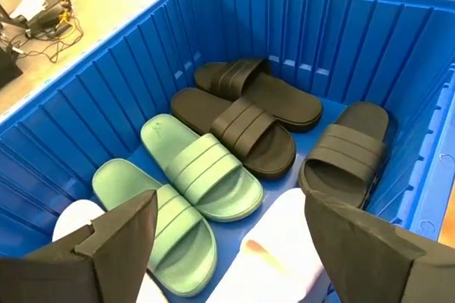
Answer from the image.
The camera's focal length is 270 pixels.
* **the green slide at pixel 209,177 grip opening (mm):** 94
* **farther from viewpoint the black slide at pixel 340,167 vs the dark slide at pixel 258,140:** dark slide
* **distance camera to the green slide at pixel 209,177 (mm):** 394
